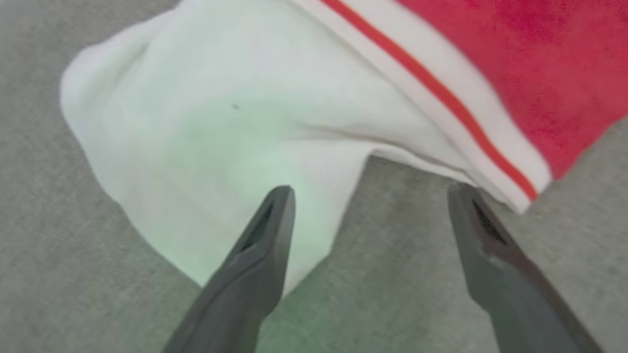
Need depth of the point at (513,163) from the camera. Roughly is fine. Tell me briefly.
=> Roughly 12 cm.
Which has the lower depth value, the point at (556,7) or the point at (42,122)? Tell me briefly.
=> The point at (556,7) is in front.
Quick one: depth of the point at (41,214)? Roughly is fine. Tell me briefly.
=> Around 19 cm.
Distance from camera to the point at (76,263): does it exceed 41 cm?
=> No
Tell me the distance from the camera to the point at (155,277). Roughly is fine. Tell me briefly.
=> It's about 17 cm away.
